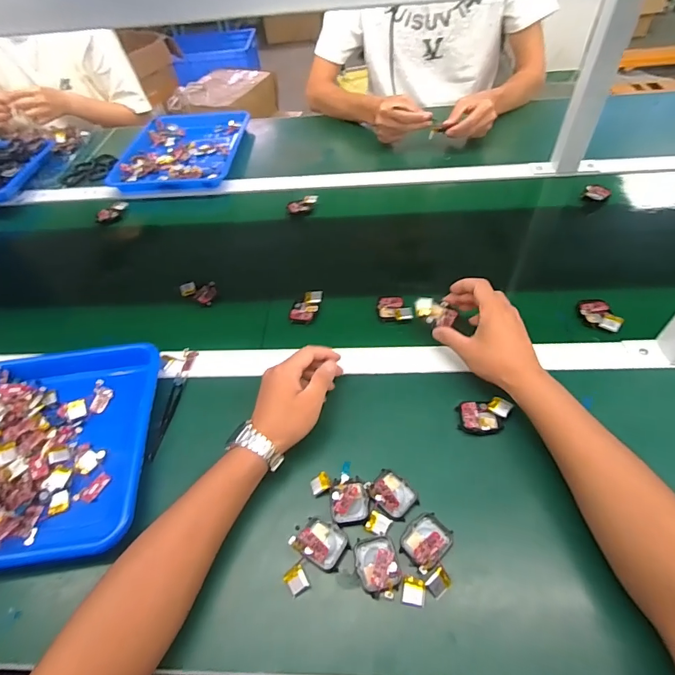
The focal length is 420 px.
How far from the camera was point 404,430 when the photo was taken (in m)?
0.474

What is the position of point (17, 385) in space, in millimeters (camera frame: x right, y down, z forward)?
(-397, 59, 516)

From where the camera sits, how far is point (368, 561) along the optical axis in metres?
0.386

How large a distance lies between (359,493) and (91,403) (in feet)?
1.098

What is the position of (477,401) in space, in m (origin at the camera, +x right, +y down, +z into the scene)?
(0.160, 0.073, 0.474)

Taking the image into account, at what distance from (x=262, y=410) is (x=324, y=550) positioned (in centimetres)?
14.6

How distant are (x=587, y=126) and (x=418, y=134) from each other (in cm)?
35.3

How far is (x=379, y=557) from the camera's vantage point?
378mm

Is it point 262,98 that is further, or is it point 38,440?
point 262,98

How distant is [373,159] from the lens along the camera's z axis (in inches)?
35.76

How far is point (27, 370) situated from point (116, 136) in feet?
2.293

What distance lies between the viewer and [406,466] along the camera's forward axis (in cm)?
44.8

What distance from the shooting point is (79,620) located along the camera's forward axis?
31.8 centimetres

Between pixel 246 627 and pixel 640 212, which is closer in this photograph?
pixel 246 627

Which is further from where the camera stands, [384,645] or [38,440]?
[38,440]

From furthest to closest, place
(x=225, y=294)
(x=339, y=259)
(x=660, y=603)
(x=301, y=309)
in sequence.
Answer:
(x=225, y=294)
(x=339, y=259)
(x=301, y=309)
(x=660, y=603)

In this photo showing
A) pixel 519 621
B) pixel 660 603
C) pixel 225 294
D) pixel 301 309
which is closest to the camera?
pixel 660 603

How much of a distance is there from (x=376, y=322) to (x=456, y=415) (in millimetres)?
167

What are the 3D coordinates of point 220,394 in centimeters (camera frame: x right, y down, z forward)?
(-15.5, 7.6, 55.1)

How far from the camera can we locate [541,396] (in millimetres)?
419

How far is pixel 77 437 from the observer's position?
480 mm

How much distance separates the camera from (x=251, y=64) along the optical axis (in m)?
2.433

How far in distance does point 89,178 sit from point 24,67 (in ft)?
1.453
